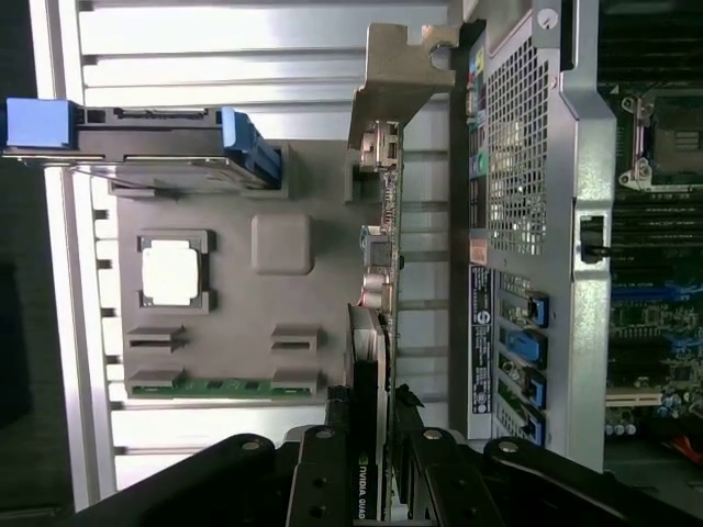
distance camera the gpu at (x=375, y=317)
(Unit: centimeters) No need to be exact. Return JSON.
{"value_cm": 15}
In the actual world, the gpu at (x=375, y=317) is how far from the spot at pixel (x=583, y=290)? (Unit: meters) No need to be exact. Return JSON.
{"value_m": 0.10}
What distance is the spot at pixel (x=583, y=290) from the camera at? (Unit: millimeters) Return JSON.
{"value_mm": 183}
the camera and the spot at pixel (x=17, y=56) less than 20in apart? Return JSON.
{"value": false}
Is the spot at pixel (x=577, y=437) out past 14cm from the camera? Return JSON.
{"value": true}
